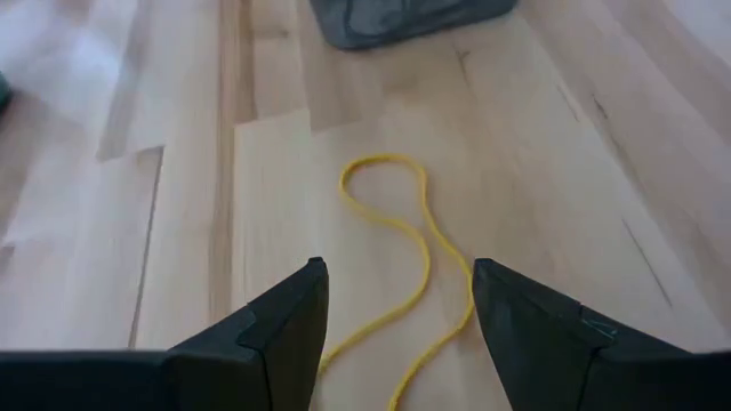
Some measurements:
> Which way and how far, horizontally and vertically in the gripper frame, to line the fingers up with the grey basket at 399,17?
right by 0.7 cm, up by 8.6 cm
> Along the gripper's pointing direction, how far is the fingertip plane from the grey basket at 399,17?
approximately 13.8 cm
